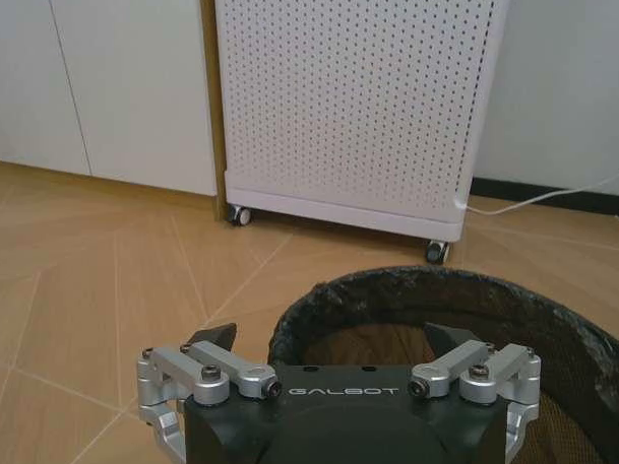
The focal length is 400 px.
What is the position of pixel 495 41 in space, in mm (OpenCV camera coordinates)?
(316, -325, 681)

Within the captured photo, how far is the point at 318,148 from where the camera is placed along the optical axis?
0.87 m

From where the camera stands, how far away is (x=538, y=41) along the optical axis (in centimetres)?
104.5

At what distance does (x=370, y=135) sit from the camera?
2.665 ft

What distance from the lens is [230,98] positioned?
35.17 inches

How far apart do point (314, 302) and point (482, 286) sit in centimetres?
14.5

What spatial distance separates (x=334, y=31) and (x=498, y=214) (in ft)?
2.27

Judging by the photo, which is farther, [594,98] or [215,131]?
[594,98]

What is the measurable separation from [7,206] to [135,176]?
37.8cm

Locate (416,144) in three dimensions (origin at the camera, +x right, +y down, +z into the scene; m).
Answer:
(0.209, -0.171, 0.788)

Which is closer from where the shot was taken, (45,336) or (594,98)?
(45,336)

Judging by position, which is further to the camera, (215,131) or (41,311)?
(215,131)

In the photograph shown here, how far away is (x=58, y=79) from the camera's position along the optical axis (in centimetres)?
101.5

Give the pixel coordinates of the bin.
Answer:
(441,315)

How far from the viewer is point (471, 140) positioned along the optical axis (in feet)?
2.47

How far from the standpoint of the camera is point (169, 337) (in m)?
0.65

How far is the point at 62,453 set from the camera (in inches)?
18.27

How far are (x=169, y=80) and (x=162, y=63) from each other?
3.8cm
